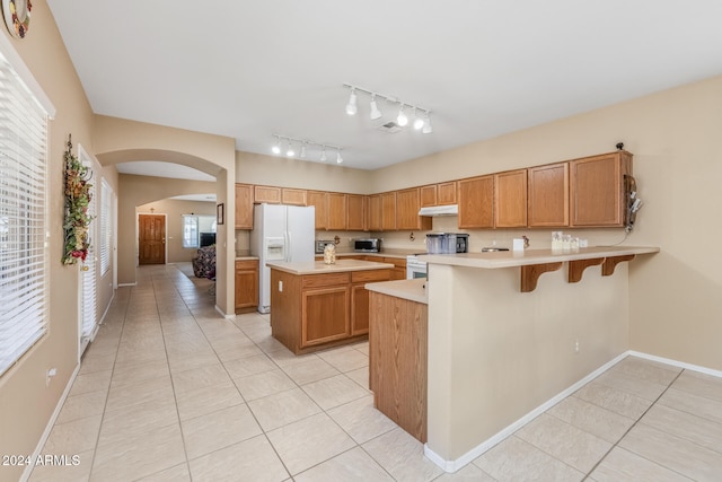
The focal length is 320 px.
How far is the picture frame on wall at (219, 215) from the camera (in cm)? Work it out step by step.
Endpoints: (220, 202), (220, 225)
Real size ≈ 37.2 cm
Size in the image = 225 - 202 = 23 px
Depth = focal length * real size / size in the image = 320 * 37.2 / 23 = 517.6 cm
